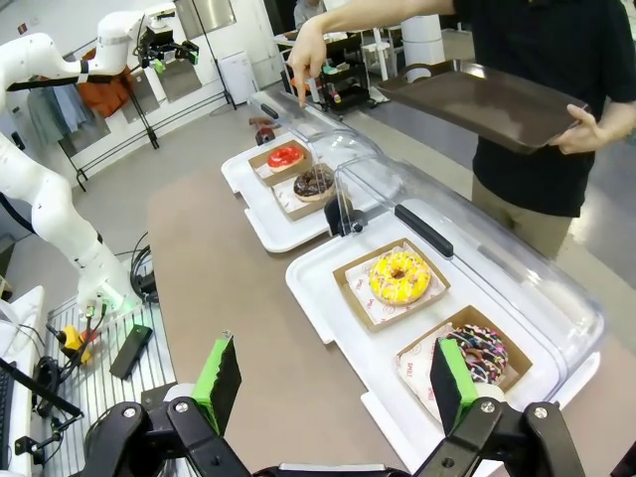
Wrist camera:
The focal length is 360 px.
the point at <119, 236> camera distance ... 2.429 m.
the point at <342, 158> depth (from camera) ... 0.580 m.
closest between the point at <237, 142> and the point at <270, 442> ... The point at <270, 442>.
